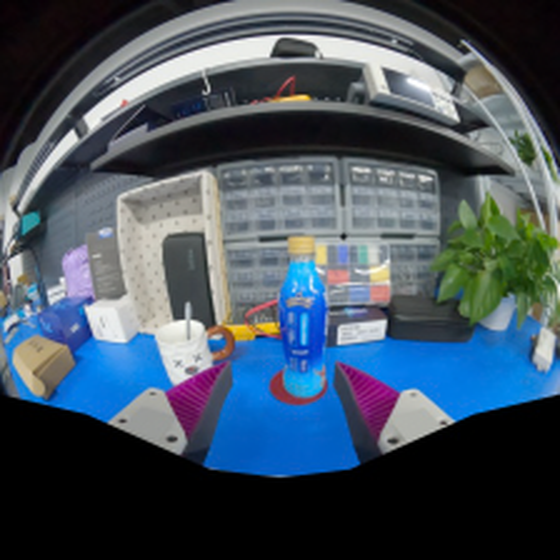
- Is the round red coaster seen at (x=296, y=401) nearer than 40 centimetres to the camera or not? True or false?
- true
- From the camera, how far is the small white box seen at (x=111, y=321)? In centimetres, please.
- 40.2 centimetres
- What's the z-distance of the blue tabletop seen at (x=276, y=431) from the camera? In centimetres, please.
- 22.3 centimetres
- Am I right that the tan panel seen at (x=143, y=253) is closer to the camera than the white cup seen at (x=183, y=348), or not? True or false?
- false
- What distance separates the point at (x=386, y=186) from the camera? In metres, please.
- 0.436 metres
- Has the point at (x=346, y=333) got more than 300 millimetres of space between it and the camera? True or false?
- true
